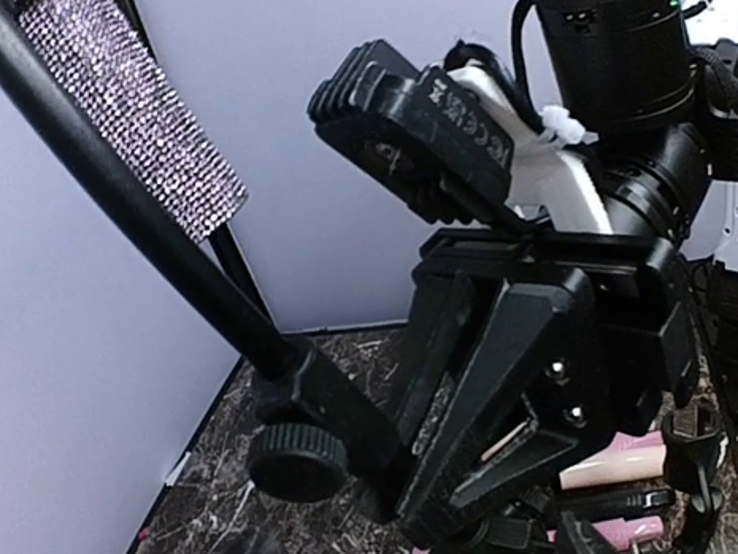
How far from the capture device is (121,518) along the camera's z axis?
63.5 centimetres

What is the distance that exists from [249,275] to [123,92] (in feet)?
2.782

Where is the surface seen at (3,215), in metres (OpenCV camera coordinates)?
(-0.437, -0.070, 0.548)

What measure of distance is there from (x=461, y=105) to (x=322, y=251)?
0.786 meters

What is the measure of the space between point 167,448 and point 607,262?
2.450 feet

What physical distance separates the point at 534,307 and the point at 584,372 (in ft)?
0.091

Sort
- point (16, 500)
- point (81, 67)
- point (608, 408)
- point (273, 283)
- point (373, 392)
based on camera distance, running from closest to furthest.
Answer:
point (81, 67), point (608, 408), point (16, 500), point (373, 392), point (273, 283)

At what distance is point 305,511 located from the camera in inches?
23.57

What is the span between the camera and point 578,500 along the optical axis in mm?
478

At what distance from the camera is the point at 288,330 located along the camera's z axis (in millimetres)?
1038

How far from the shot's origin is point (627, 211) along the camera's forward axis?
6.99 inches

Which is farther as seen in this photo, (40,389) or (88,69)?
(40,389)

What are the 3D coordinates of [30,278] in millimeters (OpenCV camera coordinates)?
(-413, 4, 578)

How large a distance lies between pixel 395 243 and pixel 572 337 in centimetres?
71.9

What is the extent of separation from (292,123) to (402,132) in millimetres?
704

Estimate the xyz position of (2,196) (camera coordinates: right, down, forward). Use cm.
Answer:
(-44.0, -9.3, 54.7)

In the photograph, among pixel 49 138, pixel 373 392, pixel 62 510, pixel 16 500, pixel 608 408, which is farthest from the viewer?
pixel 373 392

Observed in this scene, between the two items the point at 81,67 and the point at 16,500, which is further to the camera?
the point at 16,500

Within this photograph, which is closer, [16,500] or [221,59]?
[16,500]

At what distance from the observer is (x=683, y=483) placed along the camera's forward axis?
11.18 inches

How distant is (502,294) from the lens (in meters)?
0.155

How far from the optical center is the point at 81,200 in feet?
2.184

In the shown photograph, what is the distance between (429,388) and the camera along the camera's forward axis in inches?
6.53
